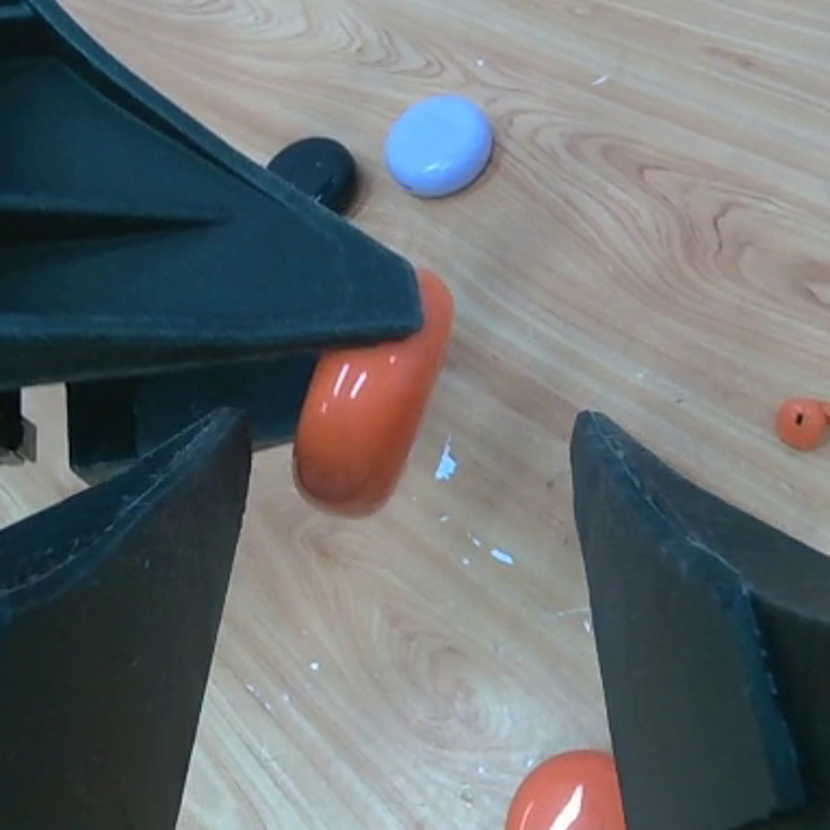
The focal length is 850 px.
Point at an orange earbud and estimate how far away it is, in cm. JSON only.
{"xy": [371, 393], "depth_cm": 13.7}
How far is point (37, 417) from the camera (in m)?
0.40
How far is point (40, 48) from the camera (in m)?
0.15
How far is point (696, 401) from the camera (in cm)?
30.2
